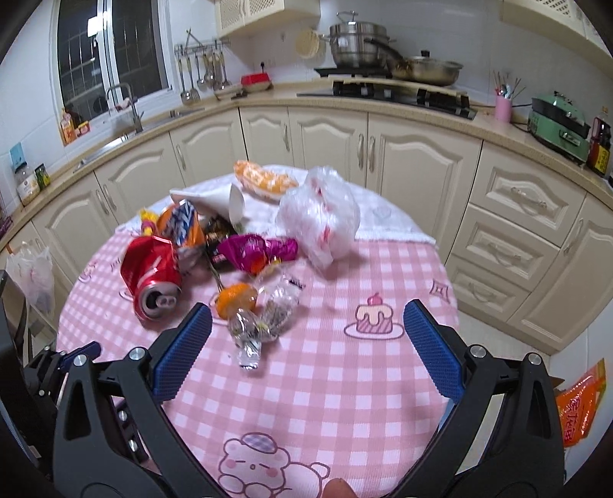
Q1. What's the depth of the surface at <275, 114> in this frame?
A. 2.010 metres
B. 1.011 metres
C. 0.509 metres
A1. B. 1.011 metres

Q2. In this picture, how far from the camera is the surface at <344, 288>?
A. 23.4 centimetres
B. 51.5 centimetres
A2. A. 23.4 centimetres

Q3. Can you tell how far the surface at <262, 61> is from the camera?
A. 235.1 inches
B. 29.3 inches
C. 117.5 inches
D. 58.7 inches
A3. D. 58.7 inches

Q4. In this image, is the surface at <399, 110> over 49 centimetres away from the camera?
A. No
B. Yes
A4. B. Yes

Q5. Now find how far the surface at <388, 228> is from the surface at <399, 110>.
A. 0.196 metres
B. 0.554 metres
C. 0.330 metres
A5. B. 0.554 metres

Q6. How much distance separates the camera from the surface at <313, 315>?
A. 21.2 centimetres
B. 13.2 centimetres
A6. A. 21.2 centimetres

